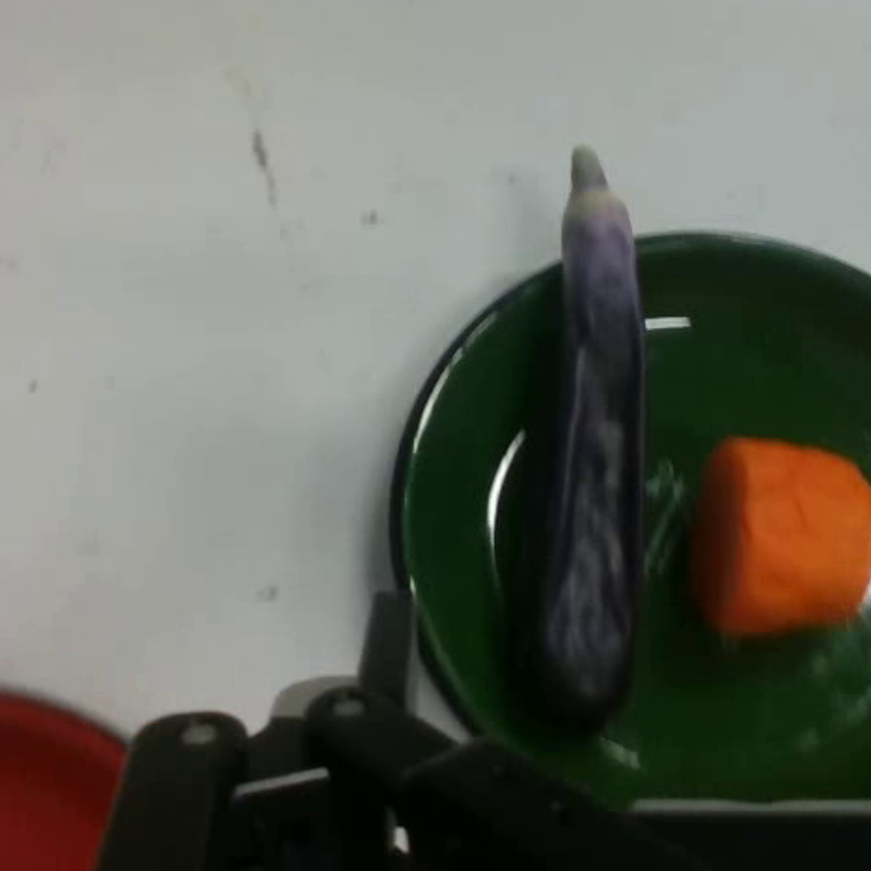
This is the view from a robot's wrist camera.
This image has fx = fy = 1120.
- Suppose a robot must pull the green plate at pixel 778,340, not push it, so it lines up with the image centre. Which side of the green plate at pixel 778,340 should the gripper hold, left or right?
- Left.
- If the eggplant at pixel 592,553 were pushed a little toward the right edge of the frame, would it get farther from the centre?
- Yes.
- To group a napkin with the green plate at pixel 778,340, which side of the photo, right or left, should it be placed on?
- Right.
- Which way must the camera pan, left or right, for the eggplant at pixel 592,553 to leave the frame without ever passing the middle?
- Left.
